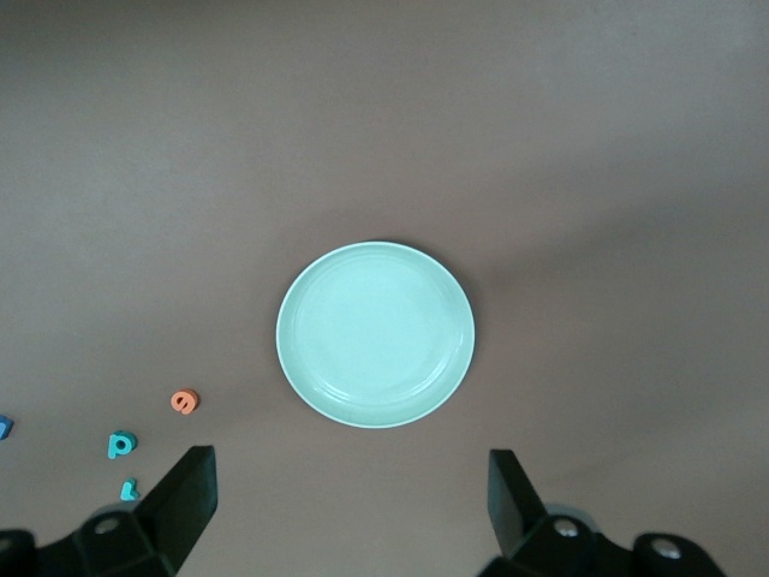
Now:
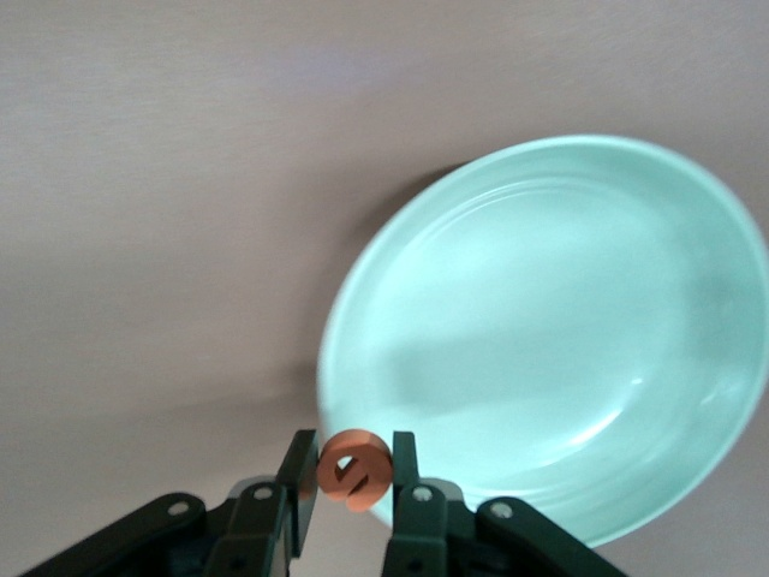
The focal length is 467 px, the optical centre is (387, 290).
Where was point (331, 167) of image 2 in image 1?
[272, 264]
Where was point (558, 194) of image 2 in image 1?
[366, 261]
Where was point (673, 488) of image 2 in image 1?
[452, 385]
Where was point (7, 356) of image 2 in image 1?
[158, 356]
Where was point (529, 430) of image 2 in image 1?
[384, 366]
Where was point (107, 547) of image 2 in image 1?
on the gripper
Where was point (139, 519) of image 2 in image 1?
on the gripper
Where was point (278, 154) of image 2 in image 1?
[251, 262]
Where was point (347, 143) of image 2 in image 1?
[277, 254]
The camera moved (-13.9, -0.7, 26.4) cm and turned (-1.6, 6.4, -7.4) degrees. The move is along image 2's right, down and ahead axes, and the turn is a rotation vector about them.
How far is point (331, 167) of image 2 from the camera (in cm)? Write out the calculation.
Same point in image 1: (272, 264)
Lens distortion: small
With the camera's turn undone = (272, 264) rotated by (1.6, -6.4, 7.4) degrees = (220, 231)
Disparity in x = 220 - 331 = -111 px
Pixels from centre = 220 - 387 = -167 px
Depth = (focal length * move right - pixels from centre * move ahead) / disparity = (467 * (-13.9) - (-167) * 26.4) / (-111) = (-6491.3 - (-4408.8)) / (-111) = -2082.5 / (-111) = 18.8 cm
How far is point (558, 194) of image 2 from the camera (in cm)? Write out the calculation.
Same point in image 1: (366, 261)
Lens distortion: small
With the camera's turn undone = (366, 261) rotated by (1.6, -6.4, 7.4) degrees = (318, 242)
Disparity in x = 318 - 558 = -240 px
Pixels from centre = 318 - 387 = -69 px
Depth = (focal length * move right - pixels from centre * move ahead) / disparity = (467 * (-13.9) - (-69) * 26.4) / (-240) = (-6491.3 - (-1821.6)) / (-240) = -4669.7 / (-240) = 19.5 cm
